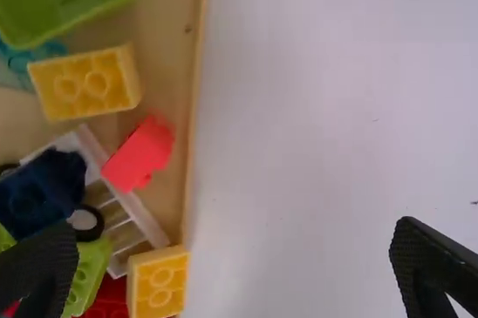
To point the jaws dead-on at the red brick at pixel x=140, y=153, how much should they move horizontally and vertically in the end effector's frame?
4.8 cm to the left, 2.2 cm down.
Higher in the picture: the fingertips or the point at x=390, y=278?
The fingertips.
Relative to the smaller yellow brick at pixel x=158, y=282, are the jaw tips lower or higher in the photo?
Higher.
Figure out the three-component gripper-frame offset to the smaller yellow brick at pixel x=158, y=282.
4.4 cm to the left, 10.2 cm down, 6.4 cm forward.
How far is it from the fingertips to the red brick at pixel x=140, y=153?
9.4 cm.
